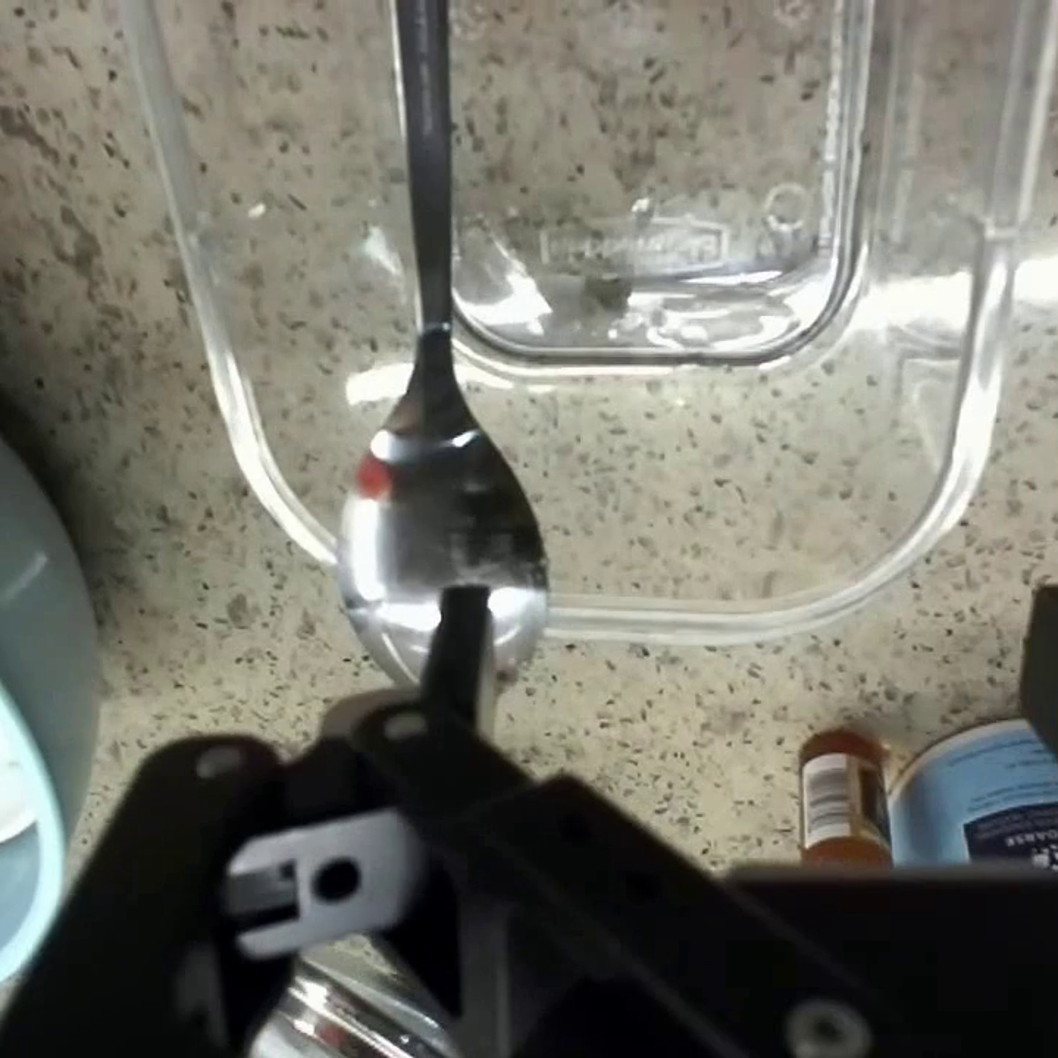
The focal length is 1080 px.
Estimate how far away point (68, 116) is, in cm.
24.9
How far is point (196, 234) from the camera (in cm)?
26.0
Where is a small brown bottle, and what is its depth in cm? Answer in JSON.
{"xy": [838, 758], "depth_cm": 30.4}
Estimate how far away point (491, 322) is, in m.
0.261
